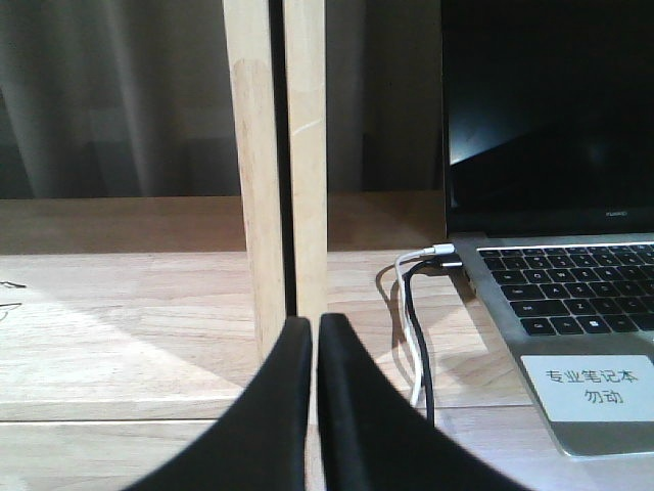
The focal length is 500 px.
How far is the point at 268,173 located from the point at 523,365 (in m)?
0.205

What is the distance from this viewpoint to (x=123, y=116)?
642mm

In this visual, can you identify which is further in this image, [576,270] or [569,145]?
[569,145]

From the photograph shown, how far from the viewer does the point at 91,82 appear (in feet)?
2.033

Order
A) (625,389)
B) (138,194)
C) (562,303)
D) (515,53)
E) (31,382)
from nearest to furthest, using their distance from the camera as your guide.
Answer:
(625,389) < (31,382) < (562,303) < (515,53) < (138,194)

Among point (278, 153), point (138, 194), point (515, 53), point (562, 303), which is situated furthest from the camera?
point (138, 194)

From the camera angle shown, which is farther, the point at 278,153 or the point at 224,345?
the point at 224,345

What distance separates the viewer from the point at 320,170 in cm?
24.9

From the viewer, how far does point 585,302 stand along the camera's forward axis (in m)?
0.372

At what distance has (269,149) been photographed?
0.784ft

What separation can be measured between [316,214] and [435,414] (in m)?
0.163

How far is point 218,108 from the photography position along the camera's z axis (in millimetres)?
638

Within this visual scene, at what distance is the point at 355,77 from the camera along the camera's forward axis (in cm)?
59.5

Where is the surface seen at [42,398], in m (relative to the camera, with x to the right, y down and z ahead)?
(-0.170, 0.107, 0.316)

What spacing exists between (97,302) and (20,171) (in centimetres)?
35.7

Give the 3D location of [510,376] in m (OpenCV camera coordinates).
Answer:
(0.125, 0.097, 0.325)

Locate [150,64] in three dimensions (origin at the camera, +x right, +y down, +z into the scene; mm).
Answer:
(-196, -191, 603)

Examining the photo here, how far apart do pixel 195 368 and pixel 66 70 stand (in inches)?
17.77

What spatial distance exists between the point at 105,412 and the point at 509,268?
314 millimetres

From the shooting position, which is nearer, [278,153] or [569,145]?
[278,153]

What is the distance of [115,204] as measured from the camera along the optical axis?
1.837 ft

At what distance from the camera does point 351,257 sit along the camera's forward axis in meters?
0.459

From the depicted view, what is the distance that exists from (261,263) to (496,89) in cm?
30.1
